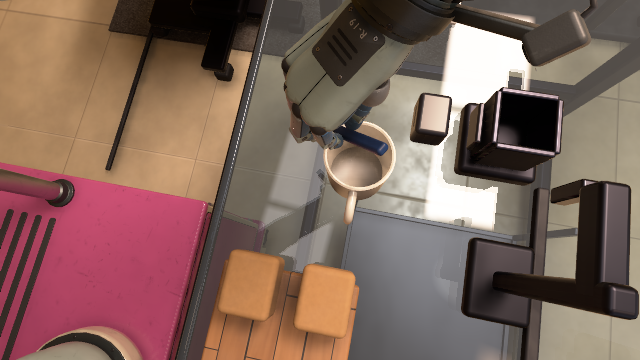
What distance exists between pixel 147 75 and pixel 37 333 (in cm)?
104.6

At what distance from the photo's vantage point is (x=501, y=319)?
1.429 ft

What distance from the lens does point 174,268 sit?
61.2cm

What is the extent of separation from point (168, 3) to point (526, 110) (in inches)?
53.44

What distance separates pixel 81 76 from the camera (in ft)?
4.61

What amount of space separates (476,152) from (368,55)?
290 millimetres

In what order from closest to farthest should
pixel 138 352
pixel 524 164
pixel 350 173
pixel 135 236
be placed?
1. pixel 524 164
2. pixel 350 173
3. pixel 138 352
4. pixel 135 236

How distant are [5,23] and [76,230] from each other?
141.0 centimetres

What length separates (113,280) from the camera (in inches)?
24.18

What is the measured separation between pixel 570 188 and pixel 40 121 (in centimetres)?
168.5

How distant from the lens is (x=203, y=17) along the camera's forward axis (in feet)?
4.36

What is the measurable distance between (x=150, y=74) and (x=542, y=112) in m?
1.37

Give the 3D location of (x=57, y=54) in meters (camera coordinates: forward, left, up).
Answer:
(1.431, 1.048, 0.501)

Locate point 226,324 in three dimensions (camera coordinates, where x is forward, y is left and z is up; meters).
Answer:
(0.454, 0.118, -0.183)

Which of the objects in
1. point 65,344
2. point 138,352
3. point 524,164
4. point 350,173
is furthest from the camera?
point 138,352

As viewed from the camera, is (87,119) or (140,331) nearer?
(140,331)

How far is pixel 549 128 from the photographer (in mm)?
415

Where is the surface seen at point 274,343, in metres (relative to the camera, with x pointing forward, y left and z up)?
(0.446, 0.057, -0.203)

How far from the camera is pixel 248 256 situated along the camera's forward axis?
1.375ft

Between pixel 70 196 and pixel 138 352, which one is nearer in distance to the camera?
pixel 138 352

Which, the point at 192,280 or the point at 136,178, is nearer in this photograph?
the point at 192,280

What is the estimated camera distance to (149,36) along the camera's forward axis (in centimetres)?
139.9

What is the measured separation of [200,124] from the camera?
52.51 inches
